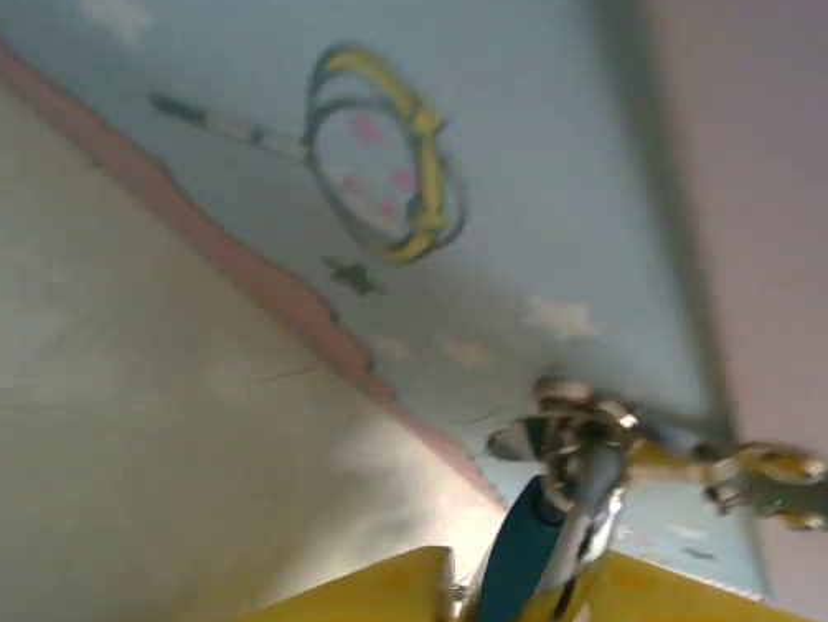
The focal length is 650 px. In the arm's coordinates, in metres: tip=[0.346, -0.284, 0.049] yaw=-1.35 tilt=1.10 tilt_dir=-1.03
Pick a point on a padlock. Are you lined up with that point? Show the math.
Padlock: pixel (512, 599)
Going straight down, the gripper lands at: (359, 539)
Error right in the picture ≈ -0.016 m (as if seen from straight overhead; perspective puts the point's pixel right of the landing spot)
Error up in the picture ≈ 0.008 m (as if seen from straight overhead; perspective puts the point's pixel below the landing spot)
Picture right, in the arm's axes = (cos(yaw), sin(yaw)) = (cos(-1.35), sin(-1.35)) = (0.219, -0.976)
Picture up, in the arm's axes = (-sin(yaw), cos(yaw)) = (0.976, 0.219)
Move = error right × picture right + error up × picture up = -0.016 × (0.219, -0.976) + 0.008 × (0.976, 0.219) = (0.004, 0.017) m
New position = tip + move = (0.346, -0.284) + (0.004, 0.017) = (0.350, -0.267) m
Length of the move = √(0.004² + 0.017²) = 0.017 m
Lined up (within 0.02 m)? 0.017 < 0.02, so yes
